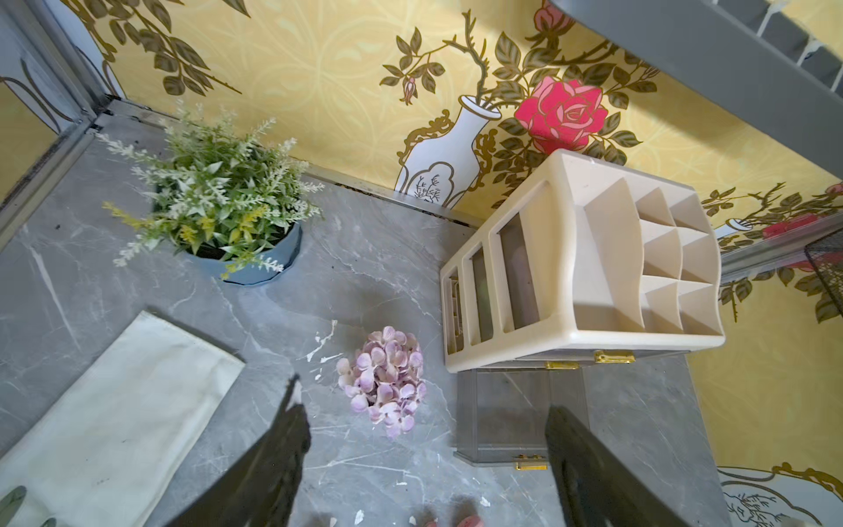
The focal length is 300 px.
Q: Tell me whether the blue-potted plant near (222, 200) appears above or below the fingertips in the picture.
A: Above.
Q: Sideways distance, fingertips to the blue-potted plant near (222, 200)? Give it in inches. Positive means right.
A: -6.6
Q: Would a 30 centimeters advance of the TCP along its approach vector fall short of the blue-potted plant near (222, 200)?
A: No.
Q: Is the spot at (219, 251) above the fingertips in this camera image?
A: Yes.
